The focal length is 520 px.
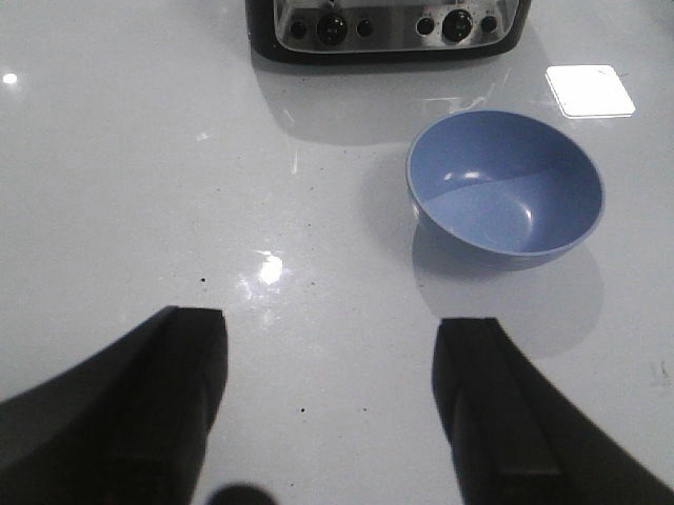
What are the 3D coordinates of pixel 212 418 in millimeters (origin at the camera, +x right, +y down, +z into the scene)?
(-25, 38, 105)

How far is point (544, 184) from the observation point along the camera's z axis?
0.401 meters

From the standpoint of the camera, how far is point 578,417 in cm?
8.0

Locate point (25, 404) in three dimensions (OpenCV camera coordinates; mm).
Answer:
(-45, 25, 75)

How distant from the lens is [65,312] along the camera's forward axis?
13.81 inches

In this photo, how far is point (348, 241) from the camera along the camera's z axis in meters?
0.391

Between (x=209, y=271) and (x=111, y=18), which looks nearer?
(x=209, y=271)

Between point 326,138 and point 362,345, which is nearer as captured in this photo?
point 362,345

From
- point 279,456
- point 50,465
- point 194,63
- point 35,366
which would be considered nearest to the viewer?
point 50,465

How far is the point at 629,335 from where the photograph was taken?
35.1 centimetres

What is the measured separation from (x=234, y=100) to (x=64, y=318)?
23.9 centimetres

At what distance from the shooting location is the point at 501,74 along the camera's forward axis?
515mm

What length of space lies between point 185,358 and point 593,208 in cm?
32.4

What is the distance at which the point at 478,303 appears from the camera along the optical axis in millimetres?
363

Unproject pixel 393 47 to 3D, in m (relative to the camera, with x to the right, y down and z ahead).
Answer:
(0.052, -0.169, 0.483)

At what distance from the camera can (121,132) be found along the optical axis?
45.2 cm

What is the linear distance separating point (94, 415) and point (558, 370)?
0.323 metres

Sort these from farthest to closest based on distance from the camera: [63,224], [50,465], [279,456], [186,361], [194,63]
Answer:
[194,63] > [63,224] > [279,456] > [186,361] > [50,465]

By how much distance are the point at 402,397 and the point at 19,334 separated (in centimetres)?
25.2

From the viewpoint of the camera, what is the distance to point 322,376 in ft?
1.079

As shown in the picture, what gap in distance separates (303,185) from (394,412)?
19.2 centimetres

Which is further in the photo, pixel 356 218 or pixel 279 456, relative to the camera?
pixel 356 218

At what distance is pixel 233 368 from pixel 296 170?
17.4cm
